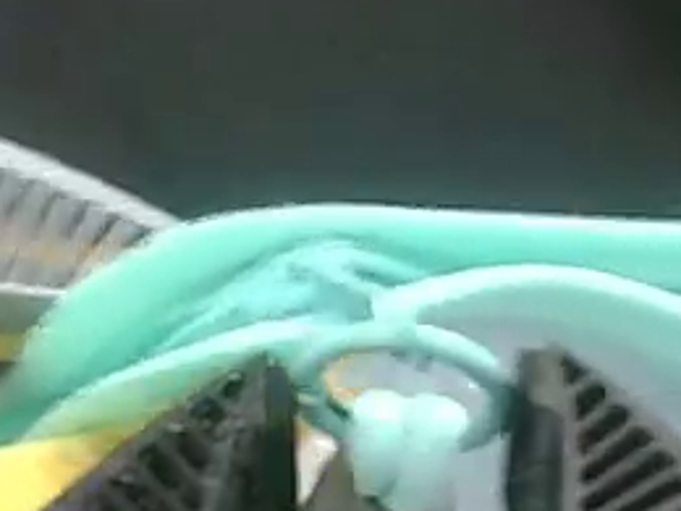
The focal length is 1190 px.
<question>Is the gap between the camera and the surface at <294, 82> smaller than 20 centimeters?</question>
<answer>No.</answer>
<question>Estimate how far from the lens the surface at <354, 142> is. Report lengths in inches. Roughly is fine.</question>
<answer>17 inches.</answer>
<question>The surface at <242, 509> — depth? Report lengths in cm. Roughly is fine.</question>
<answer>11 centimeters.</answer>
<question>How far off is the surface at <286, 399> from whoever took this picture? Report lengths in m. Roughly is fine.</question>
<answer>0.13 meters.</answer>
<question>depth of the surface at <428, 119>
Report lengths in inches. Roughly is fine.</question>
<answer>17 inches.</answer>
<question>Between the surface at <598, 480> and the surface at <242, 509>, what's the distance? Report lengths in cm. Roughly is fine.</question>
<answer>3 centimeters.</answer>
